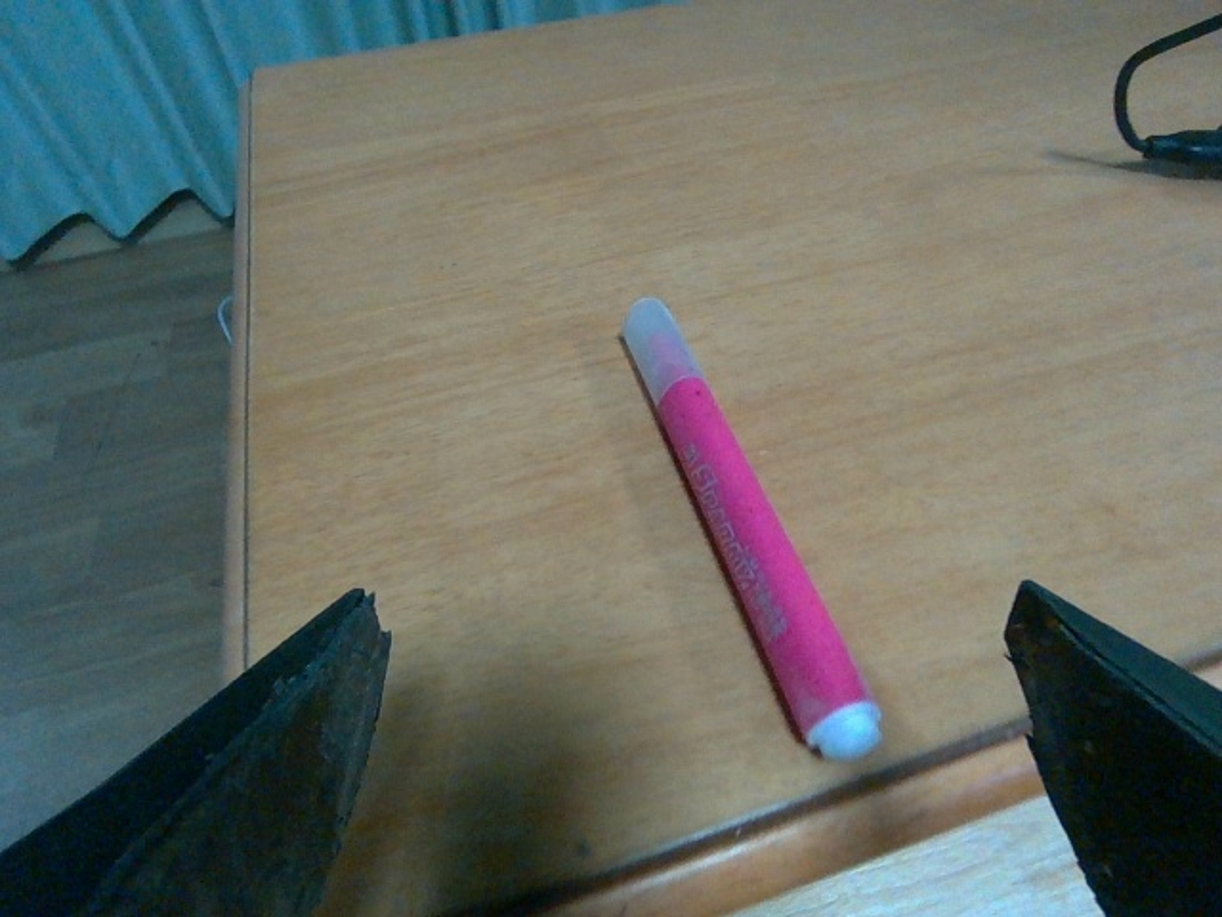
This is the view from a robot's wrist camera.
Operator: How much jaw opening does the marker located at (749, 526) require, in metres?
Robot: 0.015 metres
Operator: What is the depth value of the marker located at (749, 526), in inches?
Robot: 6.5 inches
